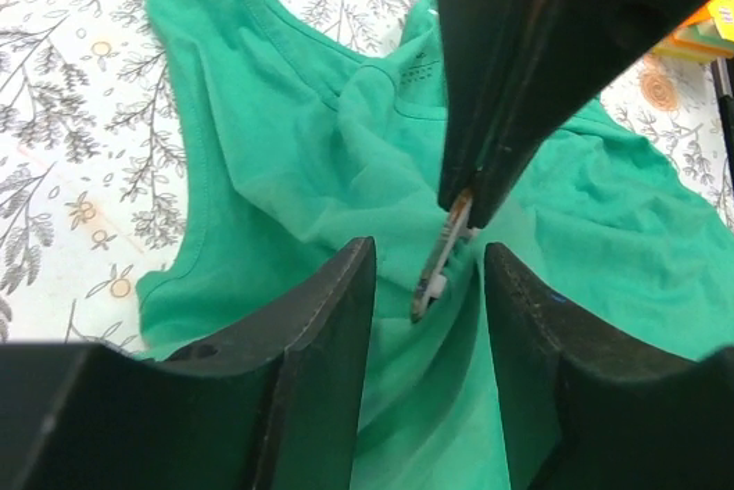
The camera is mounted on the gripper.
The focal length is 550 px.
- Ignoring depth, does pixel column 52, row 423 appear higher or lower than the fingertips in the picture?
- Lower
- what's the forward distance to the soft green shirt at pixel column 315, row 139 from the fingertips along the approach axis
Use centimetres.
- Around 13.6cm
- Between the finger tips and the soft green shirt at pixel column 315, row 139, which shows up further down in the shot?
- The finger tips
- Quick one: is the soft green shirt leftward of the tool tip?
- Yes
